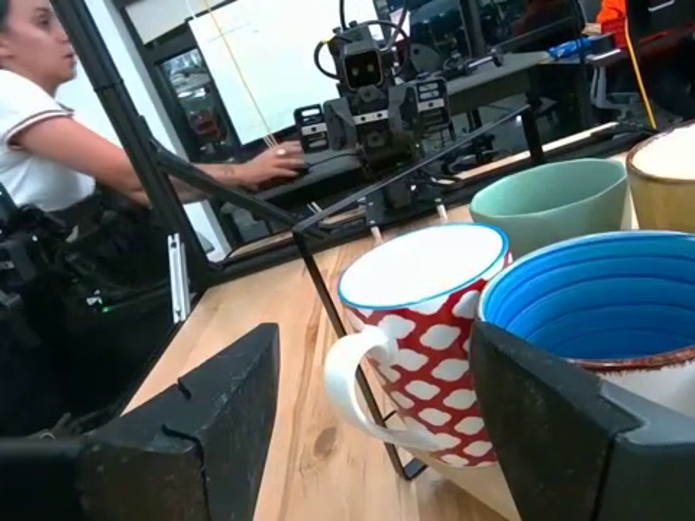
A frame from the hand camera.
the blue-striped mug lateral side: Right
